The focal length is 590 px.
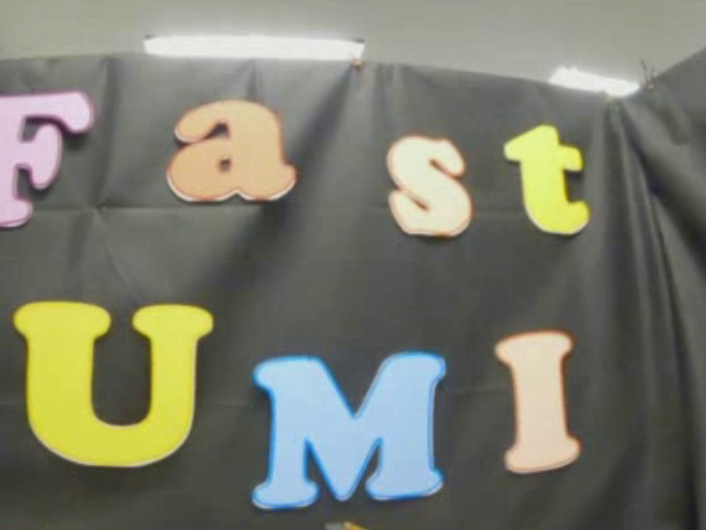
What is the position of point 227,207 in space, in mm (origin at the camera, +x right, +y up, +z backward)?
(-242, 128, -1093)

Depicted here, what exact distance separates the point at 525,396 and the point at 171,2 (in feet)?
9.607

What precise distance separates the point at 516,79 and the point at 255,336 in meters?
0.829

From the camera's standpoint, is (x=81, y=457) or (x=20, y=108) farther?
(x=20, y=108)

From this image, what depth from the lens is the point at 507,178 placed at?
43.47 inches

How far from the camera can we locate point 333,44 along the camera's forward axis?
3.300 meters

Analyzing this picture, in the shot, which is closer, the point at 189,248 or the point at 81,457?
the point at 81,457

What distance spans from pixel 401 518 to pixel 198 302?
1.902 ft

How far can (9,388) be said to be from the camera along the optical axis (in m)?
0.875

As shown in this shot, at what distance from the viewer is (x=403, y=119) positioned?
1169mm

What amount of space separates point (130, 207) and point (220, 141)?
0.804 ft

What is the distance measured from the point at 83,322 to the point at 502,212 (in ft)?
2.688

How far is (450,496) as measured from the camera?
3.027 feet

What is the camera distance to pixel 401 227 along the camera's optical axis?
42.55 inches

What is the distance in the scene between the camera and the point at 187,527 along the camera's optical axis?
90.1 cm

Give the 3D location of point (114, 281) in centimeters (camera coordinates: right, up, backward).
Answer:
(-44.0, -3.3, -99.5)

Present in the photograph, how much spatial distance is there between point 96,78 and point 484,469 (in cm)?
122.7

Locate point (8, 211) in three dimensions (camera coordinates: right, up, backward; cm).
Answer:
(-68.3, 13.1, -99.5)

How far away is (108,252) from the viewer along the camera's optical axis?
1.014m

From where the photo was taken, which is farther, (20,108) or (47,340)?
(20,108)

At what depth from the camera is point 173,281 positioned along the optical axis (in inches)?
40.19
